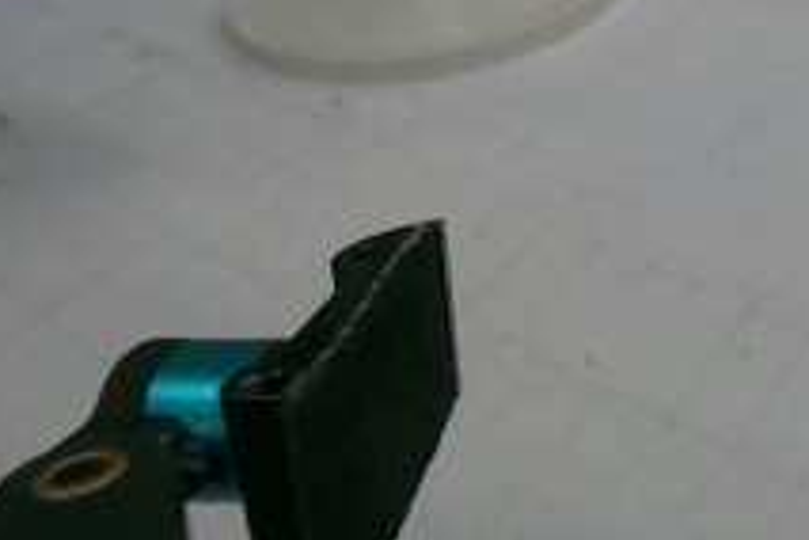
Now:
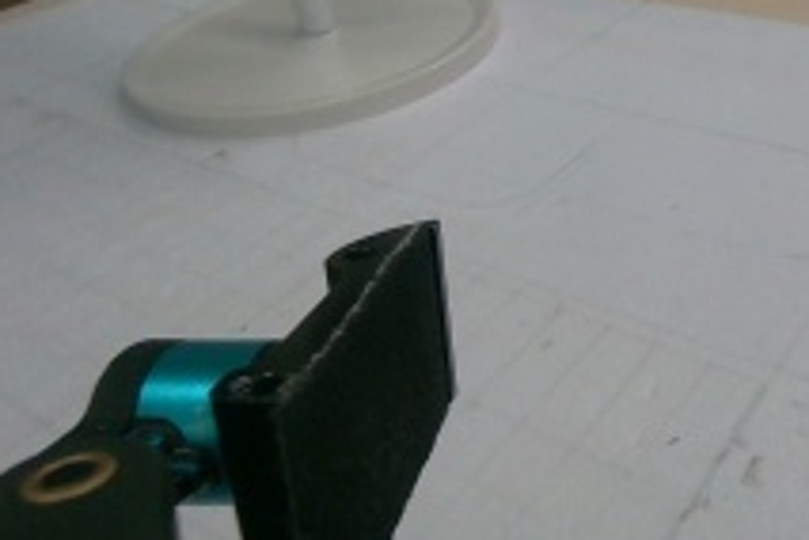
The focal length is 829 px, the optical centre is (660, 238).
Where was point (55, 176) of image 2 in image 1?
[160, 120]
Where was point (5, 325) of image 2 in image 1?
[123, 293]
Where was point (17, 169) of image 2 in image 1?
[119, 110]
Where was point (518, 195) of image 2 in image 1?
[681, 165]
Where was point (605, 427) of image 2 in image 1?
out of view
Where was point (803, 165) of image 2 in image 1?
out of view
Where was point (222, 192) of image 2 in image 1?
[344, 146]
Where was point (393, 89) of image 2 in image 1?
[524, 34]
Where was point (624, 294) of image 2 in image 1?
out of view
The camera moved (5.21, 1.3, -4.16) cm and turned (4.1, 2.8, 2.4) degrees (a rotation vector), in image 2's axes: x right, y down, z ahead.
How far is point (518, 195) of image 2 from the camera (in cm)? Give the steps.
Match in image 1: (681, 165)
Lens distortion: small
Corrected for the turn = (681, 165) rotated by (-4.1, -2.8, -2.4) degrees = (639, 225)
Parallax in x = 639 - 518 = 121 px
Pixels from centre = 639 - 660 = -21 px
Depth = (focal length * move right - pixels from centre * move ahead) / parallax = (829 * 5.21 - (-21) * (-4.16)) / 121 = (4319.09 - 87.36) / 121 = 4231.73 / 121 = 35.0 cm
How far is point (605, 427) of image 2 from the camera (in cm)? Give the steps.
Match in image 1: out of view, so can't triangulate
Depth: about 24.7 cm
